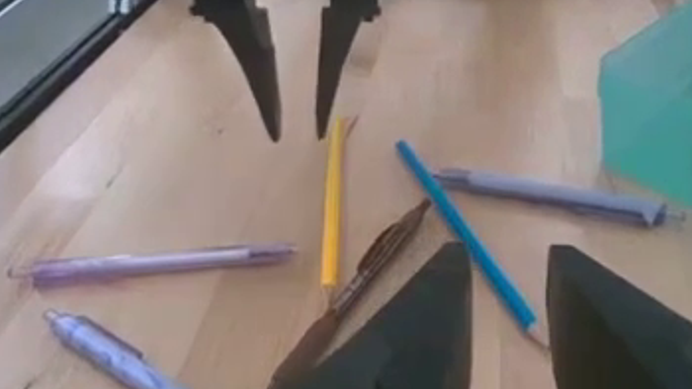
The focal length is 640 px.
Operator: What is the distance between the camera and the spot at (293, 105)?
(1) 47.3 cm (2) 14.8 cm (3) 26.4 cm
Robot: (1) 47.3 cm
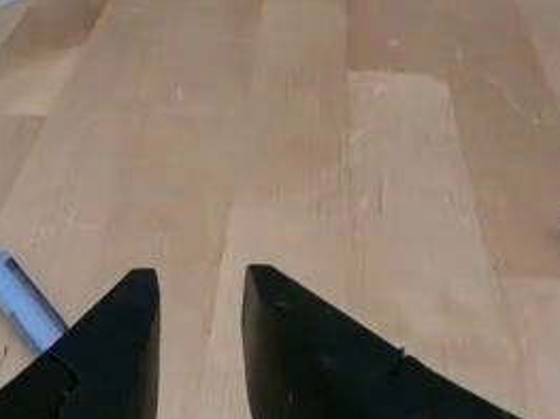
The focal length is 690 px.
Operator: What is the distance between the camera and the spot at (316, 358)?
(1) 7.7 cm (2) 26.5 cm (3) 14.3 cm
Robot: (1) 7.7 cm
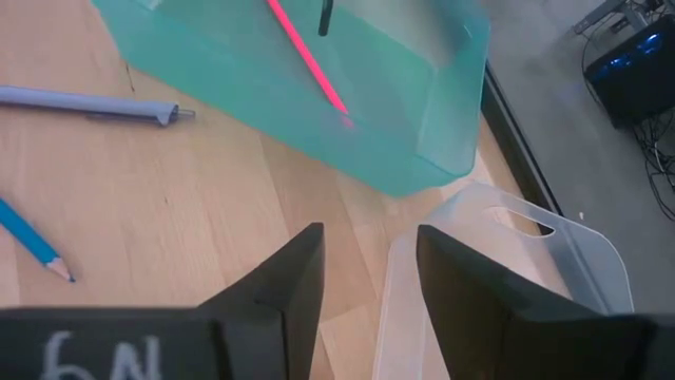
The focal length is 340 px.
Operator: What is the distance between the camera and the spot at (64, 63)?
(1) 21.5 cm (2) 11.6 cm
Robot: (1) 21.5 cm
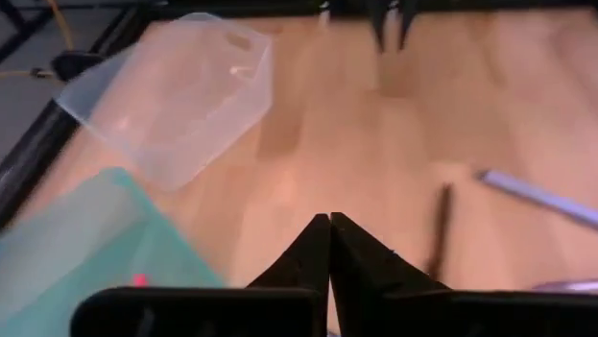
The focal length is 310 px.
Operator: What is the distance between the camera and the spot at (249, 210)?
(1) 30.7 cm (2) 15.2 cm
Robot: (1) 30.7 cm
